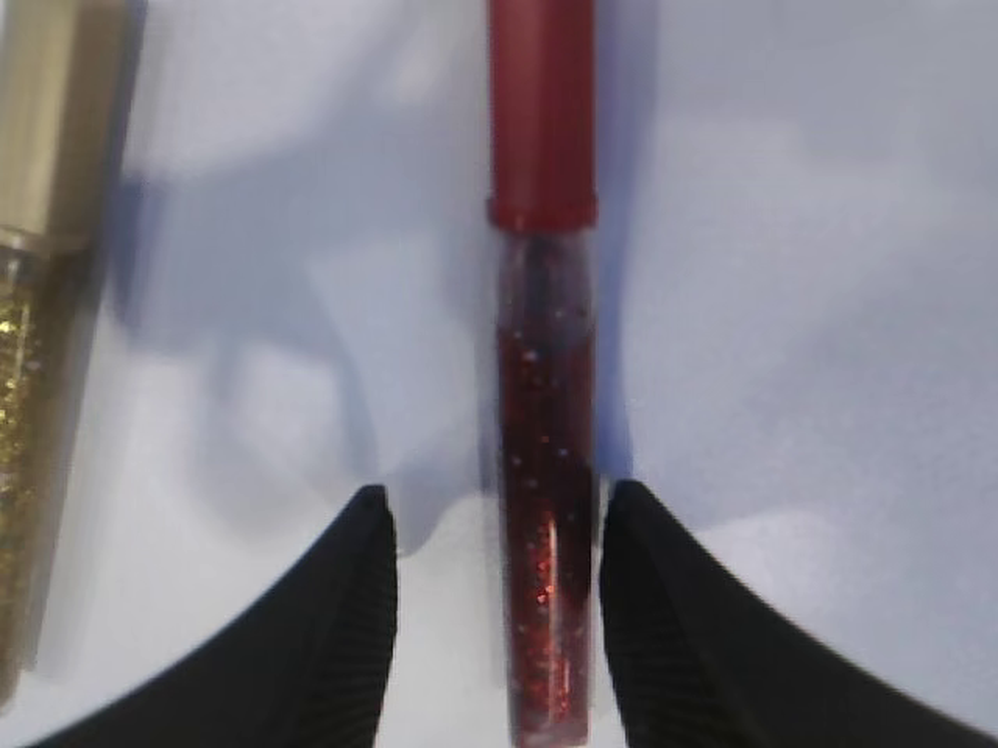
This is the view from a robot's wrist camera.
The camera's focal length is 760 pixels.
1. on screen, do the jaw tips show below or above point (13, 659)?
Above.
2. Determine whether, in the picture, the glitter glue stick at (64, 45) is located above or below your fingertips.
Above.
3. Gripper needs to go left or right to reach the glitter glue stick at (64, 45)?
Left.
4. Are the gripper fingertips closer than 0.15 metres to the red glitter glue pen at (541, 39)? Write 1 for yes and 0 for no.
1
